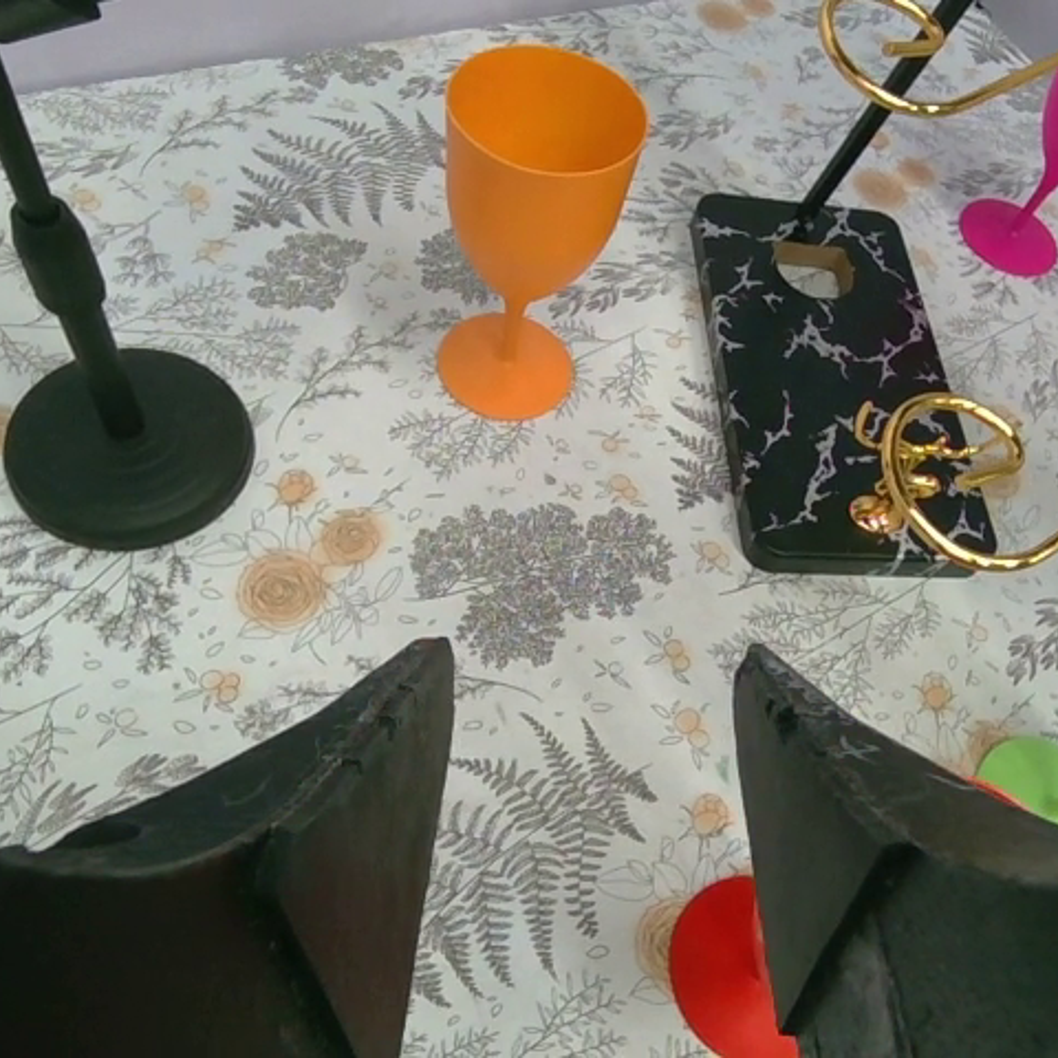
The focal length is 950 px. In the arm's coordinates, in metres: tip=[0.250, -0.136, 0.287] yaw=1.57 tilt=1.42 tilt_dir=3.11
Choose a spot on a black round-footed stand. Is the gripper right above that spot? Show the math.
Black round-footed stand: pixel (126, 461)
Spot straight below the gripper: (467, 934)
Error right in the image ≈ -0.172 m
Error up in the image ≈ 0.196 m
Image right, in the arm's axes = (cos(yaw), sin(yaw)) = (cos(1.57), sin(1.57)) = (0.001, 1.000)
Image up, in the arm's axes = (-sin(yaw), cos(yaw)) = (-1.000, 0.001)
Move = error right * image right + error up * image up = -0.172 * (0.001, 1.000) + 0.196 * (-1.000, 0.001) = (-0.196, -0.172) m
Goal = tip + move = (0.250, -0.136) + (-0.196, -0.172) = (0.054, -0.308) m
Distance to move = sqrt((-0.196)^2 + (-0.172)^2) = 0.261 m
Lined up (within 0.02 m)? 0.261 >= 0.02, so no
